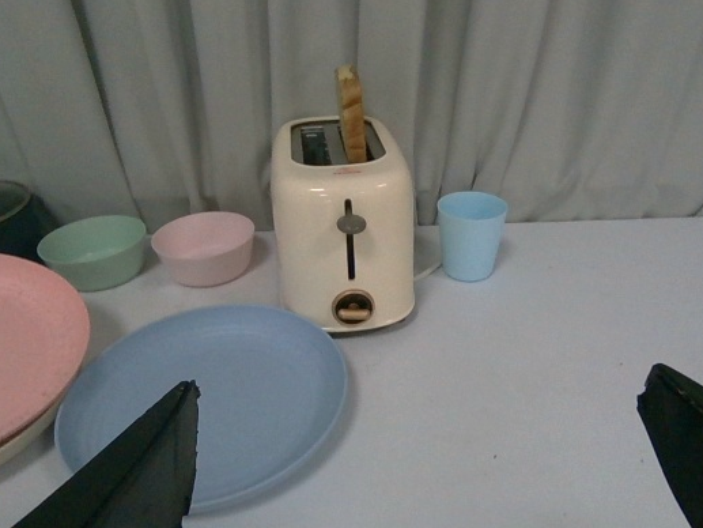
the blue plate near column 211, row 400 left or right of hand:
Left.
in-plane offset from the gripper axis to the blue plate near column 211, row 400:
130 millimeters left, then 263 millimeters down.
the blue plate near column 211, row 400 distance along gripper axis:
263 millimeters.
